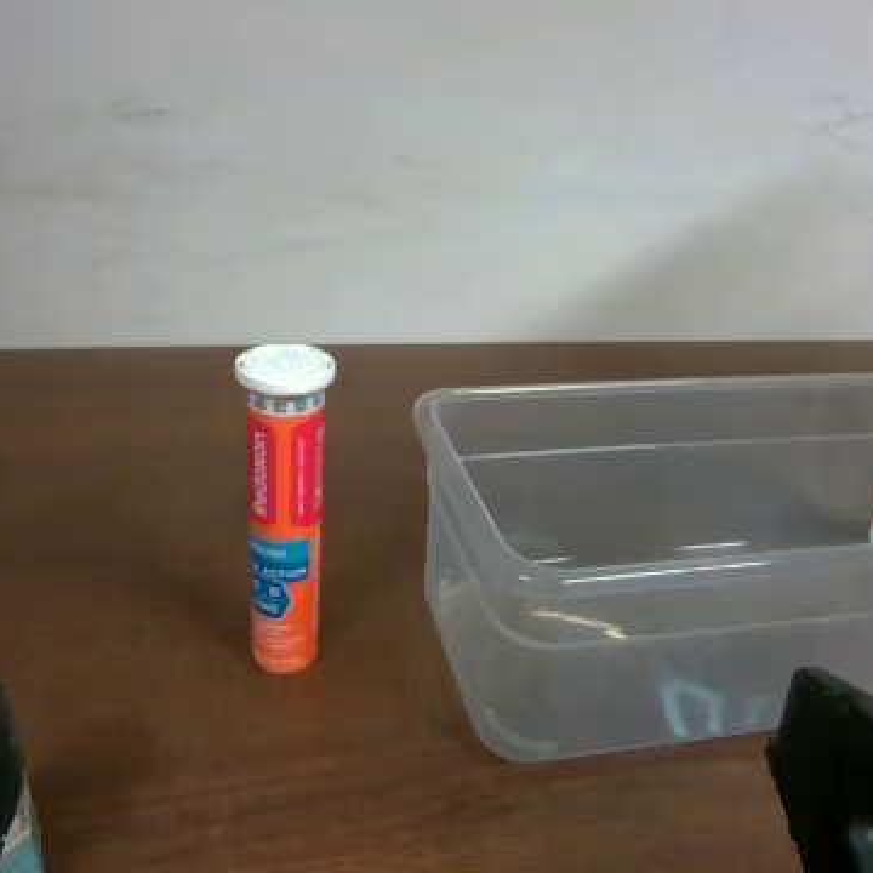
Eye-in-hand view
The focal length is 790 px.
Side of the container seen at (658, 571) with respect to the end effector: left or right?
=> My answer: right.
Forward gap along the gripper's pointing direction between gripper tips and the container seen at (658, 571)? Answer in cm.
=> Still 13.8cm.
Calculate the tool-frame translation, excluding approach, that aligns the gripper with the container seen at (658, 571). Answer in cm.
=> Move the gripper 8.2cm to the right and 7.7cm down.
